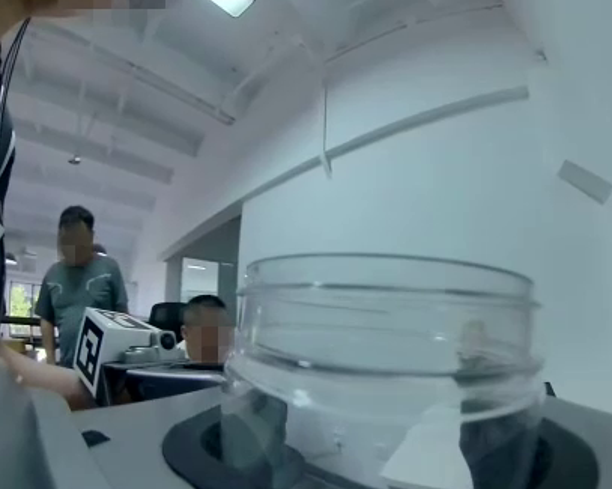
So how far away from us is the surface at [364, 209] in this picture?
1243 mm

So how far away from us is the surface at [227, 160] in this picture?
2660 mm

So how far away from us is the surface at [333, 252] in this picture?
1343 mm

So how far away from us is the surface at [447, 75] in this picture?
972 mm

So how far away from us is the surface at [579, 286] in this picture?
443 mm

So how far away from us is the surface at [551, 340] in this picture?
484 mm

